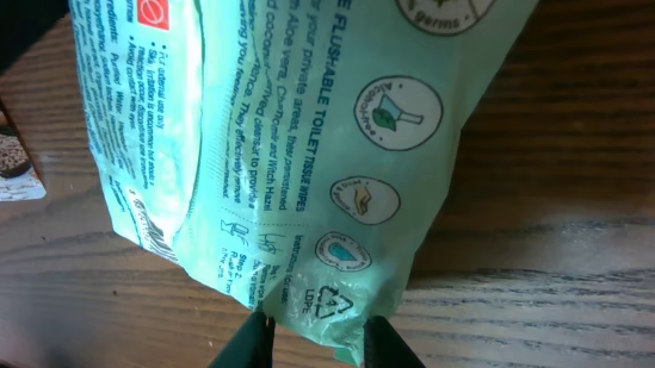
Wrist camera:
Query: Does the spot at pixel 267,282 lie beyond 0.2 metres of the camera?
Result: No.
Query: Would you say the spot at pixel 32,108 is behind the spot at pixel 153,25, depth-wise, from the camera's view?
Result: Yes.
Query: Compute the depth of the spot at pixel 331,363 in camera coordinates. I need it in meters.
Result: 0.134
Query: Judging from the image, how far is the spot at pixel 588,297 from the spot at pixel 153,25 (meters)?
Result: 0.100
